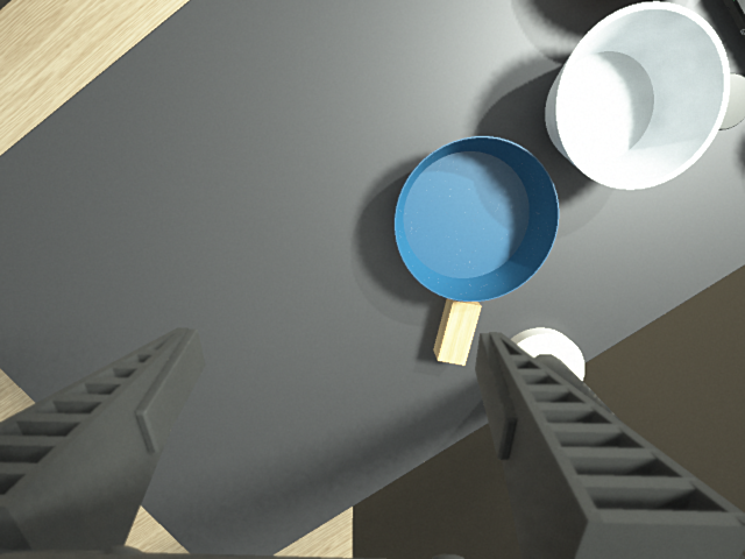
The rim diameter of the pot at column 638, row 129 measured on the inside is 13.0 centimetres.
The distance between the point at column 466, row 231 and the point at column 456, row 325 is 9.4 centimetres.
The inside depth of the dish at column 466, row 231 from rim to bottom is 4.1 centimetres.
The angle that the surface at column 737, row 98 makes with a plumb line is 90°.
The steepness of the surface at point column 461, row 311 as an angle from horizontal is 0°.
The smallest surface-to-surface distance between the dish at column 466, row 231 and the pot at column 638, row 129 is 1.9 centimetres.
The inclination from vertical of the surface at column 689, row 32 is 14°.
